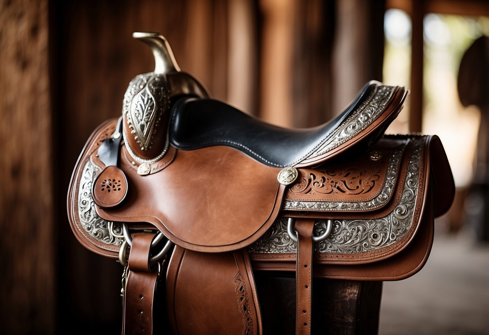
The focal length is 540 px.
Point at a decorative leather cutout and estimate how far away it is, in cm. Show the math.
Pixel: (109, 187)
Opposite edges: (102, 207), (117, 167)
Size in the image = √((117 - 102)² + (207 - 167)²) = 43 px
Physical size ≈ 7.8 cm
Distance from the camera = focal length · physical size / size in the image = 540 · 7.8 / 43 = 98.0 cm
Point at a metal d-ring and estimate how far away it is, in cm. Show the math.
Pixel: (152, 244)
Opposite edges: (123, 236), (167, 250)
Size in the image = √((167 - 123)² + (250 - 236)²) = 46 px
Physical size ≈ 8.3 cm
Distance from the camera = focal length · physical size / size in the image = 540 · 8.3 / 46 = 97.4 cm
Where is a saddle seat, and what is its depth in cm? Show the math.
Pixel: (279, 139)
Opposite edges: (169, 135), (396, 116)
Size in the image = √((396 - 169)² + (135 - 116)²) = 228 px
Physical size ≈ 42.8 cm
Distance from the camera = focal length · physical size / size in the image = 540 · 42.8 / 228 = 101.4 cm
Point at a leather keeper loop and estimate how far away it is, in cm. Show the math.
Pixel: (140, 252)
Opposite edges: (137, 270), (144, 232)
Size in the image = √((144 - 137)² + (270 - 232)²) = 39 px
Physical size ≈ 6.8 cm
Distance from the camera = focal length · physical size / size in the image = 540 · 6.8 / 39 = 94.2 cm
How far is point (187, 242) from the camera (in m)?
0.912
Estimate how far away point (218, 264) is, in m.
0.937
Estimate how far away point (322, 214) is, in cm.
91.7
